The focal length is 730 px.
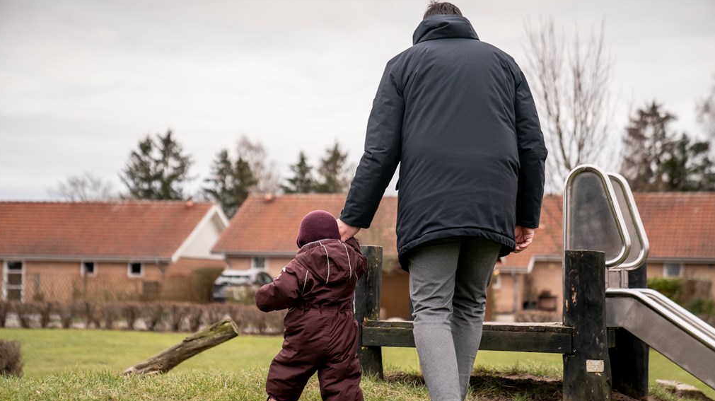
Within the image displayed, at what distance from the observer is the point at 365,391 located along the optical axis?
14.6 ft

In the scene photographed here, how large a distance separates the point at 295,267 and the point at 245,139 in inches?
2303

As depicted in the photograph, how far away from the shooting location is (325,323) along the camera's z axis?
12.3ft

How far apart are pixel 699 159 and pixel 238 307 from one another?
108 ft

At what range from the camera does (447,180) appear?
3.20 metres

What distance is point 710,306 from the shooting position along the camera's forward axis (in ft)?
75.1

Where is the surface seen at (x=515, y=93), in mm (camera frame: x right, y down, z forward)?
(768, -523, 3558)

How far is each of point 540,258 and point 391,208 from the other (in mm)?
8101

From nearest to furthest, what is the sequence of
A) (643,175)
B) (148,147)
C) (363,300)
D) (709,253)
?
(363,300) → (709,253) → (643,175) → (148,147)

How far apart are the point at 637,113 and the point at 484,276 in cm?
4437

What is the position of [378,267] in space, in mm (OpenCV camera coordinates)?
(154, 487, 5313)

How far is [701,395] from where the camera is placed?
683 cm

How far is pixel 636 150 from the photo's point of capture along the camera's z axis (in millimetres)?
42421

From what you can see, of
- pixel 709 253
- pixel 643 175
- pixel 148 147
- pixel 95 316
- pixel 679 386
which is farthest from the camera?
pixel 148 147

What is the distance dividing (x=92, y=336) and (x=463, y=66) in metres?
16.9

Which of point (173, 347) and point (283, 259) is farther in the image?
point (283, 259)

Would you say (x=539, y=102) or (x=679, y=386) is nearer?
(x=679, y=386)

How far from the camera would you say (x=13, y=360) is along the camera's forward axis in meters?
8.66

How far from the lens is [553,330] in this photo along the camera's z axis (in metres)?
4.63

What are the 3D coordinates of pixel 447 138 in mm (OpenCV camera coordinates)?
(399, -274, 3253)

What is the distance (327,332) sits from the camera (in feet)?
12.3

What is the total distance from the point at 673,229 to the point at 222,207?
123ft

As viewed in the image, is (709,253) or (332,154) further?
(332,154)
